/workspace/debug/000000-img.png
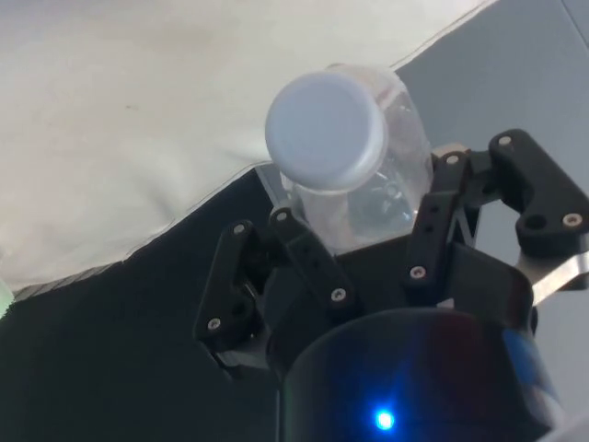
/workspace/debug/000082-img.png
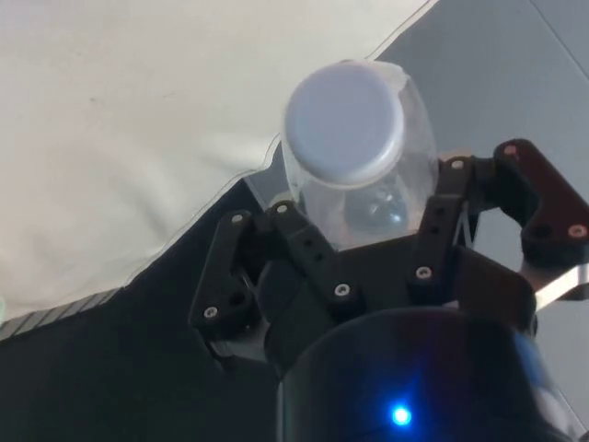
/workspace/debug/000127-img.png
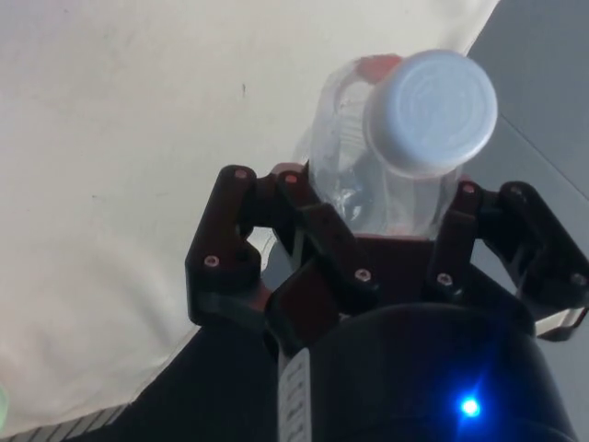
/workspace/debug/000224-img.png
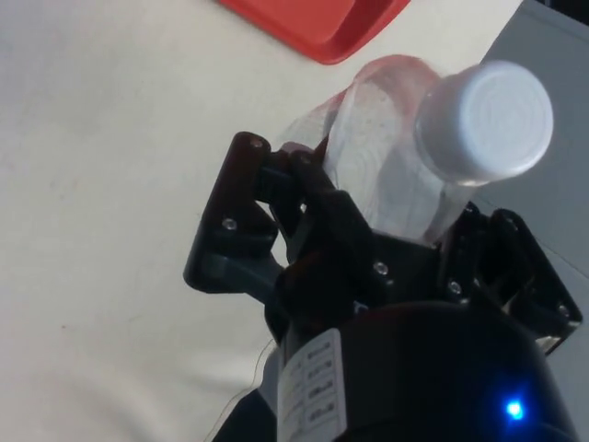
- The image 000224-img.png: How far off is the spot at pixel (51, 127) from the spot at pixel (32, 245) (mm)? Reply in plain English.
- Best guess: 105 mm.
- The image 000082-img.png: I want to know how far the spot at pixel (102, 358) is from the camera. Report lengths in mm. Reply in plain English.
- Depth: 964 mm.
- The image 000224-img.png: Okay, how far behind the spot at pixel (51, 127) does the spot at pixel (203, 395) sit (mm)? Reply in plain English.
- Around 373 mm deeper.
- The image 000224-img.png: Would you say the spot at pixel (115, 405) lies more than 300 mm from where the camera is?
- yes
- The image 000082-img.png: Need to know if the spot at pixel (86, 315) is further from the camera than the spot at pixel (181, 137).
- yes
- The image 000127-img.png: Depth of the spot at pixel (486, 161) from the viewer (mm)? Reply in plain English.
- Estimated at 1315 mm.
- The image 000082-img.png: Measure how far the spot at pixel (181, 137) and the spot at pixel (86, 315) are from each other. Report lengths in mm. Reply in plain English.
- Around 540 mm.
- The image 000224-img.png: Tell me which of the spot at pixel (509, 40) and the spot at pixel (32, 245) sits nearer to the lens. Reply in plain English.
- the spot at pixel (32, 245)
